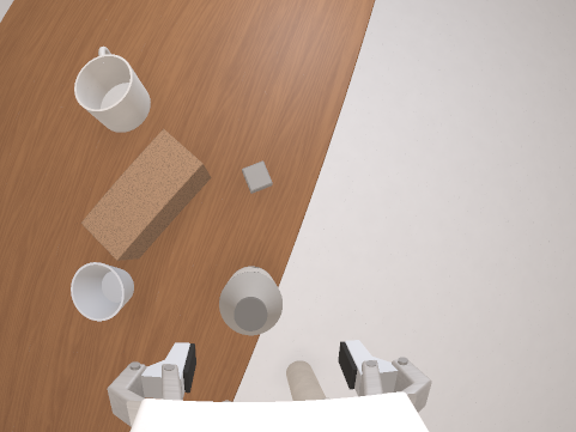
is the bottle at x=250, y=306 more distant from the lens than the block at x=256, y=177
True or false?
False

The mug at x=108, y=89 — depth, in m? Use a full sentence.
The distance from the camera to the mug at x=108, y=89 is 0.52 metres.

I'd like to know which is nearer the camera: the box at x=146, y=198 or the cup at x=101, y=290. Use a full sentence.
Of the two, the box at x=146, y=198 and the cup at x=101, y=290, the one nearest the camera is the box.

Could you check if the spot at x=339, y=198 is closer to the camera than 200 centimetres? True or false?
True

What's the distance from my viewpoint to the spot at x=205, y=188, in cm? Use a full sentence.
Measured from the camera, the spot at x=205, y=188 is 53 centimetres away.

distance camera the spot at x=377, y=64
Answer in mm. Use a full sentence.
The camera is separated from the spot at x=377, y=64 by 1333 millimetres.

